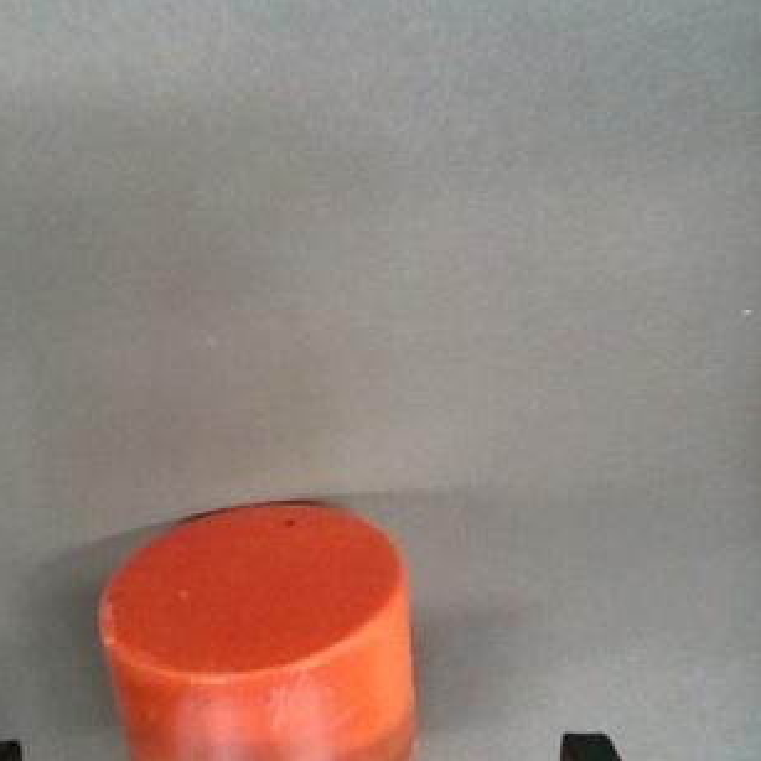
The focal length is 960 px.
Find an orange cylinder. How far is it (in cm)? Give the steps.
Location: (259, 623)
Opposite edges: (131, 758), (415, 739)
Size in the image = sqrt((415 - 131)^2 + (758 - 739)^2) = 285 px
True size: about 4.3 cm
Depth = focal length * true size / size in the image = 960 * 4.3 / 285 = 14.5 cm
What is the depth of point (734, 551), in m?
0.19
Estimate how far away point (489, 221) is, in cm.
15.2
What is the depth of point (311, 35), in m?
0.14
